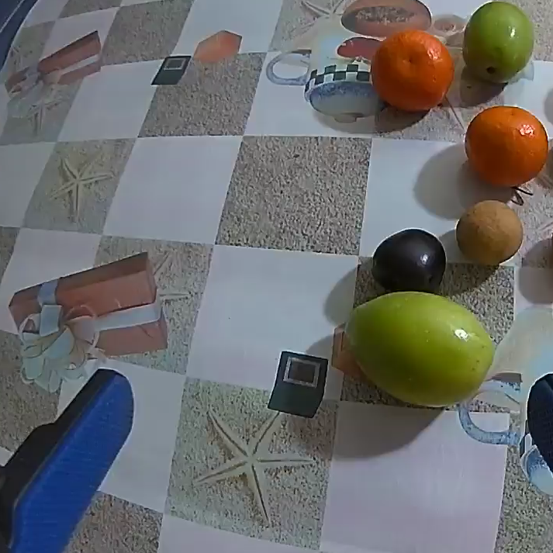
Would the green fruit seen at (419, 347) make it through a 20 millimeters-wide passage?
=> no
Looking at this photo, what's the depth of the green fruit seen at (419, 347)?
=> 151 millimeters
